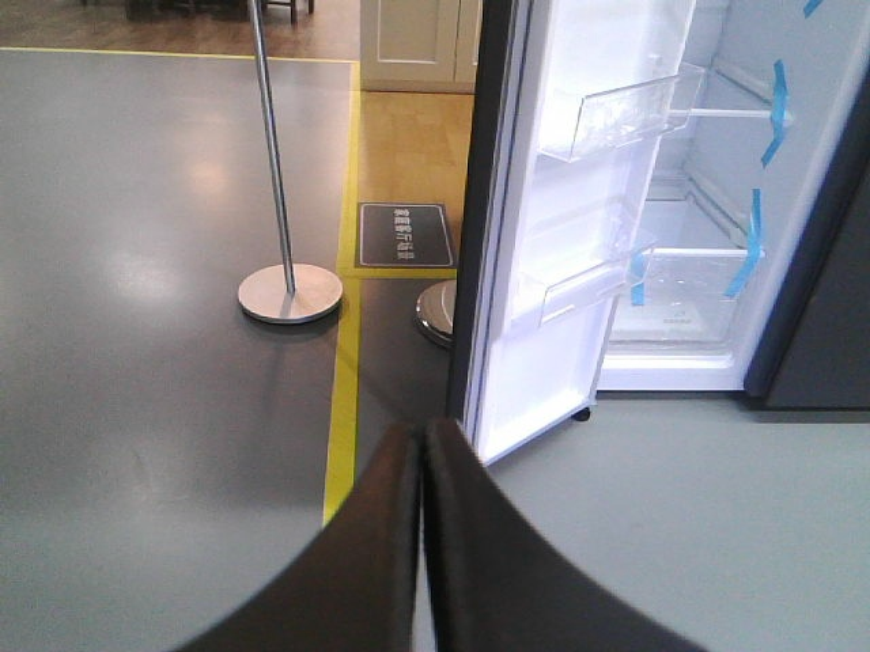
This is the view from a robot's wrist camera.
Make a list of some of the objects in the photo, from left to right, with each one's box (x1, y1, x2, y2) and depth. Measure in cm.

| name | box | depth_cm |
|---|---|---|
| round metal base | [238, 264, 343, 323] | 175.2 |
| metal stanchion post | [238, 0, 343, 323] | 176.6 |
| black floor sign | [359, 202, 455, 268] | 212.7 |
| round metal base | [415, 280, 457, 348] | 170.2 |
| open white refrigerator | [449, 0, 870, 460] | 108.6 |

